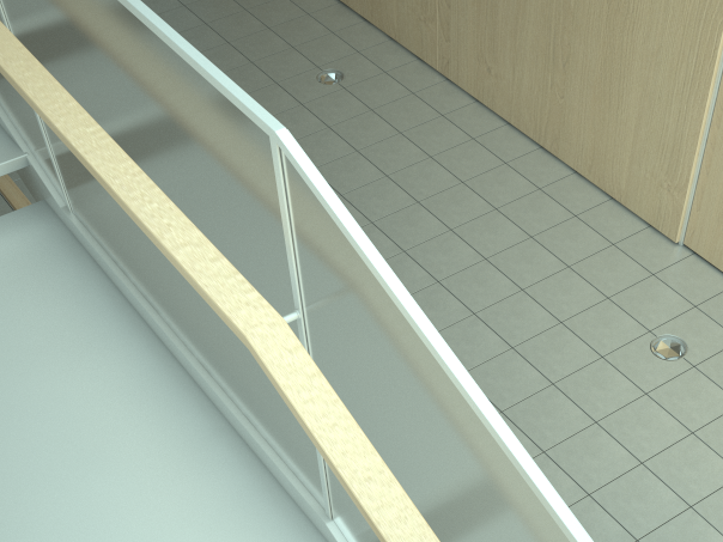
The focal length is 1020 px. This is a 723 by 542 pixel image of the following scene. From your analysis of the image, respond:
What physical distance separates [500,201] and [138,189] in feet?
13.9

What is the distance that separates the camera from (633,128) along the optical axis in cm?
585

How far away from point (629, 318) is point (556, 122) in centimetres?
151

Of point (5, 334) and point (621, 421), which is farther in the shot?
point (621, 421)

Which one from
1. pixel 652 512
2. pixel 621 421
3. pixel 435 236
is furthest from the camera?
pixel 435 236

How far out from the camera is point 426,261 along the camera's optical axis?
585 centimetres

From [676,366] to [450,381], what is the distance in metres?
3.81

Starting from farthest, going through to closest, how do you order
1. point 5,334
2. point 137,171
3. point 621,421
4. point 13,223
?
point 621,421
point 13,223
point 5,334
point 137,171

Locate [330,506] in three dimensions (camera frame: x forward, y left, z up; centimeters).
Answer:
(238, 8, -54)

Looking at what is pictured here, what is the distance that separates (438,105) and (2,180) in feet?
9.79

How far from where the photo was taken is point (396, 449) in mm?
1875

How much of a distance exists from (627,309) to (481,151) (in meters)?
1.62

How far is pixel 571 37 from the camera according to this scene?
607cm

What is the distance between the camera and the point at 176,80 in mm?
2109

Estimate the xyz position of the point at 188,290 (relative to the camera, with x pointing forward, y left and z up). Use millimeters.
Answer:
(2653, 429, -54)

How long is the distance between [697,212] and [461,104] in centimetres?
194

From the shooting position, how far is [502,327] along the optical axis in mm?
5393

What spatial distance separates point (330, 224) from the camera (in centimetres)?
174

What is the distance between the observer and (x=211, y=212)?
2.25 meters

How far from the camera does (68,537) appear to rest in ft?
8.20

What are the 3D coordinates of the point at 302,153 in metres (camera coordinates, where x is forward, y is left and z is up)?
(1.76, 0.09, 0.18)

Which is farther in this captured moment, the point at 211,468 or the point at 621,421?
the point at 621,421
